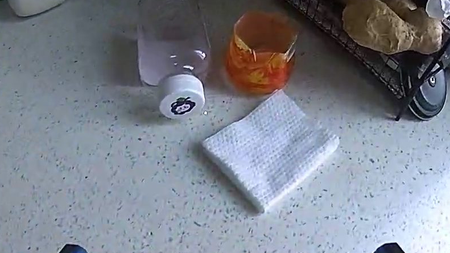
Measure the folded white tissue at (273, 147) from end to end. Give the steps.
Real size: about 7.6 cm
Opposite edges: (244, 116), (304, 181)
Size in the image = sqrt((304 - 244)^2 + (181 - 116)^2) = 88 px
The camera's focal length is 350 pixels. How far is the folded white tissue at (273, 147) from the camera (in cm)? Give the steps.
Distance = focal length * real size / size in the image = 350 * 7.6 / 88 = 30.2 cm
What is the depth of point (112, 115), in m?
0.30
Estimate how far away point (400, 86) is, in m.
0.31
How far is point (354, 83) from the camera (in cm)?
34.1
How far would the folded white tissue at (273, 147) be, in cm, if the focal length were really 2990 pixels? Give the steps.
Distance = focal length * real size / size in the image = 2990 * 7.6 / 88 = 258.2 cm
